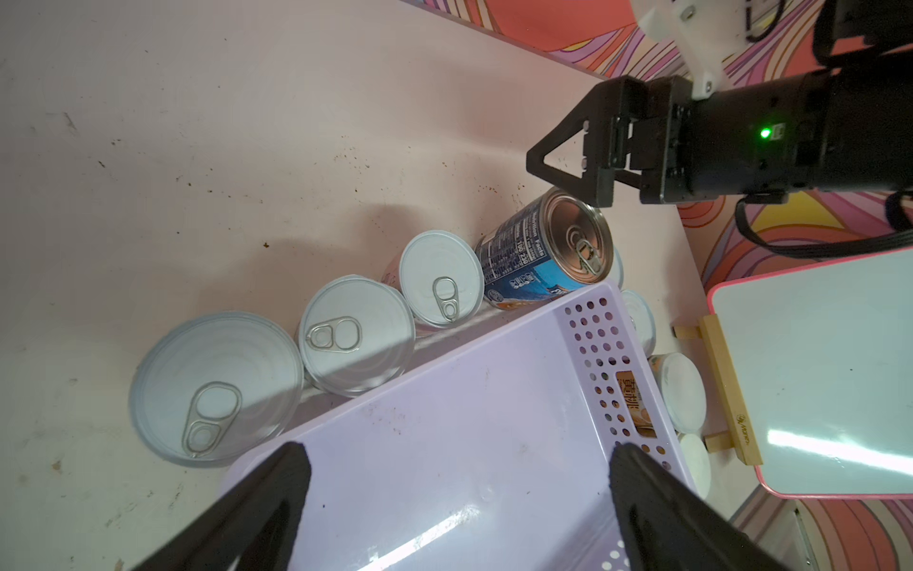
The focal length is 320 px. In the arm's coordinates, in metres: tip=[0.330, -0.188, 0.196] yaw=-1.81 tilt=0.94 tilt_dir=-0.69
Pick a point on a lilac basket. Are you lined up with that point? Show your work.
Lilac basket: at (461, 462)
Spot straight below the gripper: (337, 425)
Error right in the picture ≈ 0.110 m
Error up in the picture ≈ -0.033 m
Picture right, in the arm's axes = (cos(yaw), sin(yaw)) = (cos(-1.81), sin(-1.81)) = (-0.237, -0.972)
Picture up, in the arm's axes = (-sin(yaw), cos(yaw)) = (0.972, -0.237)
Move = error right × picture right + error up × picture up = 0.110 × (-0.237, -0.972) + (-0.033) × (0.972, -0.237) = (-0.058, -0.099) m
New position = tip + move = (0.330, -0.188) + (-0.058, -0.099) = (0.272, -0.287) m
Distance to move = √((-0.058)² + (-0.099)²) = 0.115 m
Lined up (within 0.02 m)? 0.115 ≥ 0.02, so no
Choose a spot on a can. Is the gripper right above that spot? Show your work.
Can: at (547, 252)
Spot straight below the gripper: (337, 425)
Error right in the picture ≈ 0.123 m
Error up in the picture ≈ 0.119 m
Picture right, in the arm's axes = (cos(yaw), sin(yaw)) = (cos(-1.81), sin(-1.81)) = (-0.237, -0.972)
Picture up, in the arm's axes = (-sin(yaw), cos(yaw)) = (0.972, -0.237)
Move = error right × picture right + error up × picture up = 0.123 × (-0.237, -0.972) + 0.119 × (0.972, -0.237) = (0.087, -0.148) m
New position = tip + move = (0.330, -0.188) + (0.087, -0.148) = (0.417, -0.336) m
Distance to move = √(0.087² + (-0.148)²) = 0.172 m
Lined up (within 0.02 m)? 0.172 ≥ 0.02, so no
